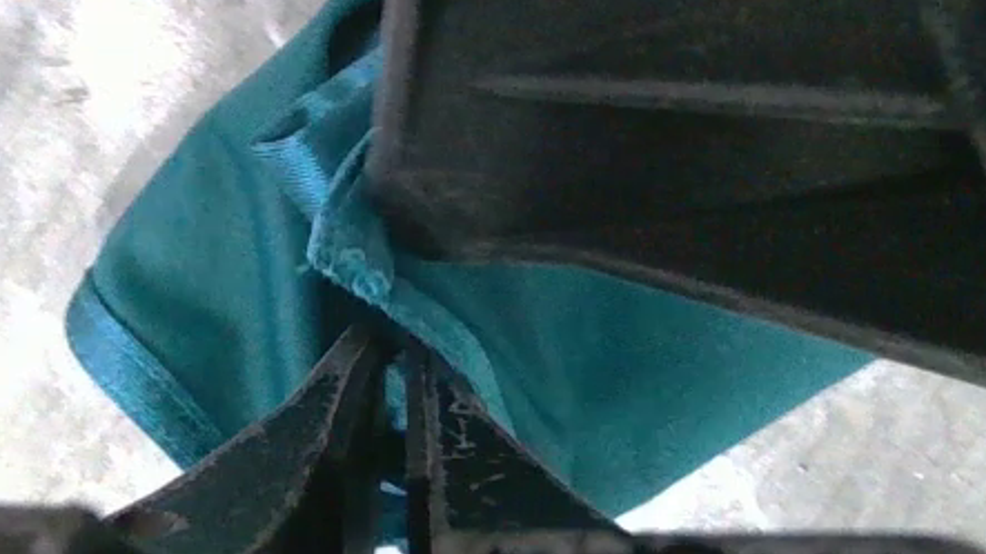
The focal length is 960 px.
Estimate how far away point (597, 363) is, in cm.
14.3
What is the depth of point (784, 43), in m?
0.07
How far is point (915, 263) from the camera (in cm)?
7.2
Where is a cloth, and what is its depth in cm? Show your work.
Pixel: (628, 379)
Opposite edges: (186, 140), (638, 504)
Size in pixels = sqrt((638 - 186)^2 + (504 - 140)^2) = 580 px
Physical size ≈ 8.7 cm
Distance = focal length * physical size / size in pixels = 960 * 8.7 / 580 = 14.4 cm
